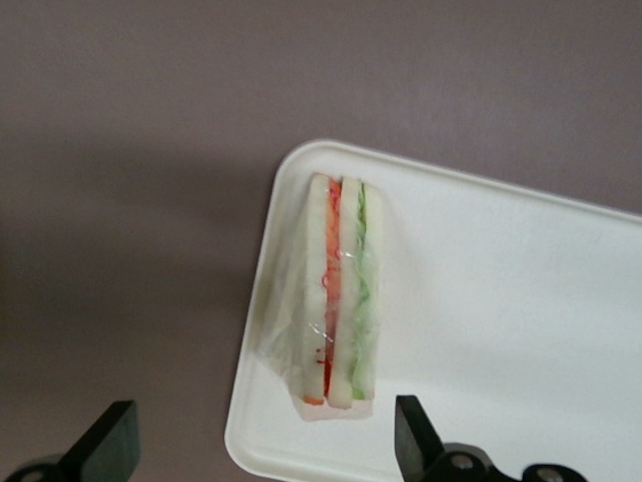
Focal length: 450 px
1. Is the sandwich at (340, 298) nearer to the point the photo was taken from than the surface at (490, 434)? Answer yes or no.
Yes
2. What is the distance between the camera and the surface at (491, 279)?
31.9 centimeters or so.
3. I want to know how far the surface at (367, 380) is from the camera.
Looks like 23.4 centimeters.
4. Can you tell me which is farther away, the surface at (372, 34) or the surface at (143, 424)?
The surface at (143, 424), I'd say.
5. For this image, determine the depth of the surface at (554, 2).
Approximately 28.2 centimeters.
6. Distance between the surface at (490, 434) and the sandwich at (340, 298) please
Straight line: 19.6 centimeters.
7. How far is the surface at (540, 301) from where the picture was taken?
It's about 32.1 centimeters away.
